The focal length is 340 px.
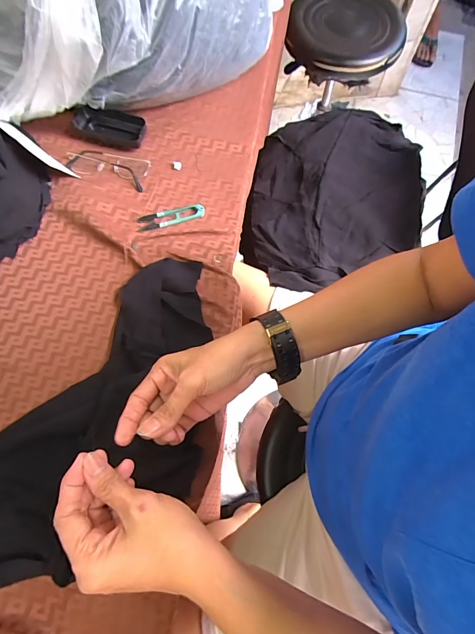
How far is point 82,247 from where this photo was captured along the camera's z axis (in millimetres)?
481

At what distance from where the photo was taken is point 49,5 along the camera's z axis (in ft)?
1.176

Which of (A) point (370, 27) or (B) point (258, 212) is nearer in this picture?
(B) point (258, 212)

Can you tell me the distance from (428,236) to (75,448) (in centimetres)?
74.5

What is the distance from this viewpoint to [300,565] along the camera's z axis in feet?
1.352

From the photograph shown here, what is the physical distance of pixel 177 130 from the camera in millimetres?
555

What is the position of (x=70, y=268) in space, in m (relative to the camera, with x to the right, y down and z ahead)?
(-0.232, -0.067, 0.471)

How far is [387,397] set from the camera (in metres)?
0.314

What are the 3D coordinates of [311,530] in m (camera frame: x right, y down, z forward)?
(0.096, 0.278, 0.441)

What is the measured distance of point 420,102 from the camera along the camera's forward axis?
1.400 m

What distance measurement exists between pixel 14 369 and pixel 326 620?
41.6 centimetres

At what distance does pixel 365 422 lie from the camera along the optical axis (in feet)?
1.128

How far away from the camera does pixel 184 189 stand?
52.0cm

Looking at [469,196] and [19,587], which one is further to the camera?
[19,587]

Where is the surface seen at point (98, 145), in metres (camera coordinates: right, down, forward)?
(-0.220, -0.271, 0.536)

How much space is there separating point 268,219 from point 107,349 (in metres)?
0.384

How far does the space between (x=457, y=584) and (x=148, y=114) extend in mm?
673

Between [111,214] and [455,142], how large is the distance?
146.5 cm

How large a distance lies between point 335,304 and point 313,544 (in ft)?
1.020

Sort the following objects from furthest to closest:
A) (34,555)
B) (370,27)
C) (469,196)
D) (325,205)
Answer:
(370,27), (325,205), (34,555), (469,196)

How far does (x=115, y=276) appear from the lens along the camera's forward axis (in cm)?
46.7

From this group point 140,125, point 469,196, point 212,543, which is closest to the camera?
point 212,543

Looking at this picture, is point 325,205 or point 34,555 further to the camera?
point 325,205
